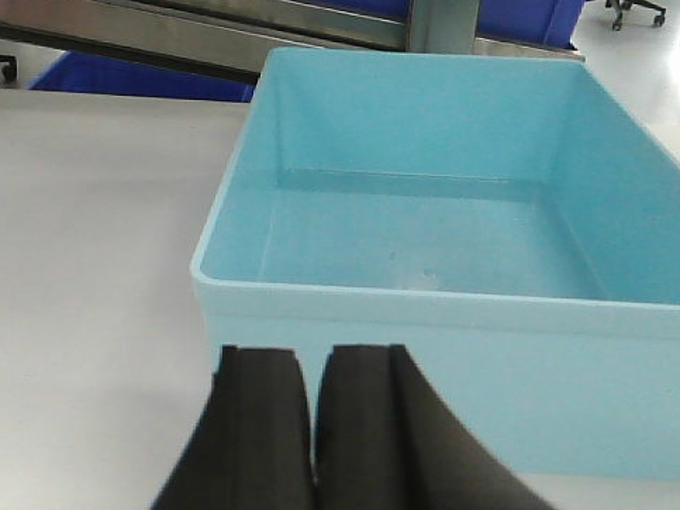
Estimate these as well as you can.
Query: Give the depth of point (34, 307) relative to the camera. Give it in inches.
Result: 16
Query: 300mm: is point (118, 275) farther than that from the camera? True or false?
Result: True
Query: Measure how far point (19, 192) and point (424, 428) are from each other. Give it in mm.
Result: 502
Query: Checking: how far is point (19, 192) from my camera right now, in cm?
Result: 52
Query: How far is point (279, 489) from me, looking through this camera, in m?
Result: 0.08
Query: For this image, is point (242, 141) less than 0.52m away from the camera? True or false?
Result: True
